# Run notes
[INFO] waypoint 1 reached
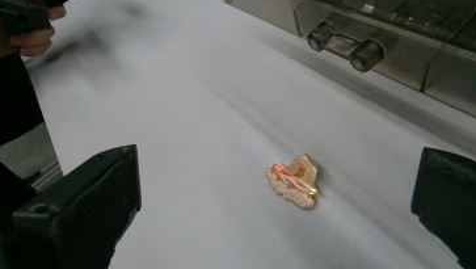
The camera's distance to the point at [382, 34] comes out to 11.1 cm.
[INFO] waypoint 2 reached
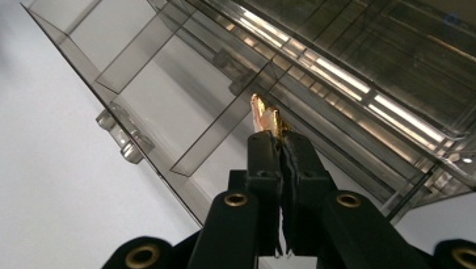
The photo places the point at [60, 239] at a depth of 23.4 cm.
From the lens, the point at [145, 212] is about 21.7 cm away.
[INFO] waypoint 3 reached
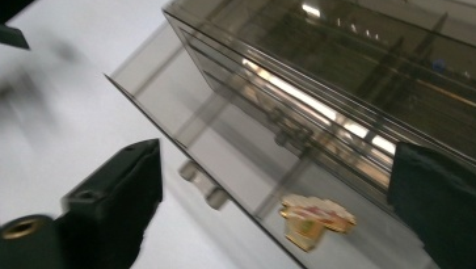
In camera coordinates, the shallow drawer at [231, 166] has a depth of 25.5 cm.
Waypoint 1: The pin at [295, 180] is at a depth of 18.2 cm.
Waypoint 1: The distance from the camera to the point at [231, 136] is 22.9 cm.
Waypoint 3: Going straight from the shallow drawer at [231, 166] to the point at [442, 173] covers 19.4 cm.
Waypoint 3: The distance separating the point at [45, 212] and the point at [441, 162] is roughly 34.7 cm.
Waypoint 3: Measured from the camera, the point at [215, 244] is 22.9 cm away.
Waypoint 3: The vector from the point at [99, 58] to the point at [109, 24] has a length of 6.5 cm.
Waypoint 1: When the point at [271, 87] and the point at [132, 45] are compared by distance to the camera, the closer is the point at [271, 87].
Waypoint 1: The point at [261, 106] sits 23.4 cm from the camera.
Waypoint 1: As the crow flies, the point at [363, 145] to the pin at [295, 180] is 5.1 cm.
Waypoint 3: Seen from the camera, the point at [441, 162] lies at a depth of 7.6 cm.
